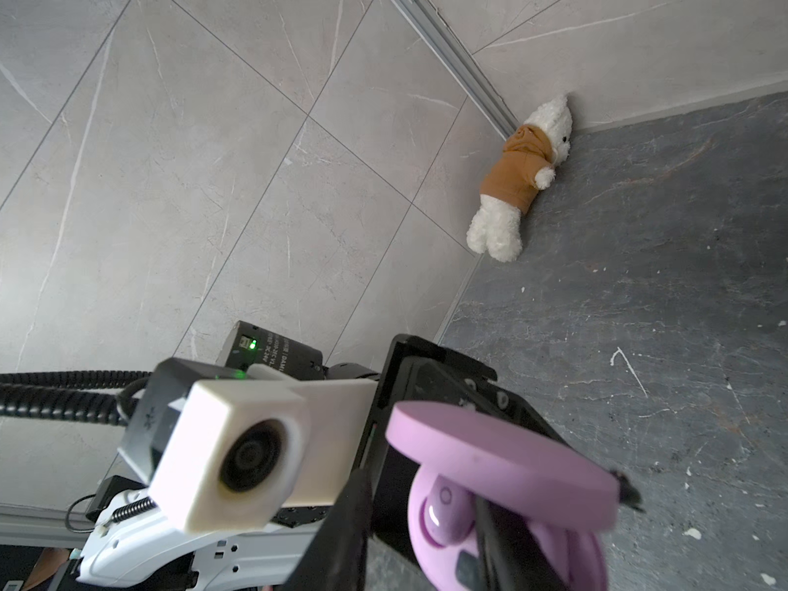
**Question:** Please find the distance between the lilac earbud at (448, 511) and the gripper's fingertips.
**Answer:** 0.009 meters.

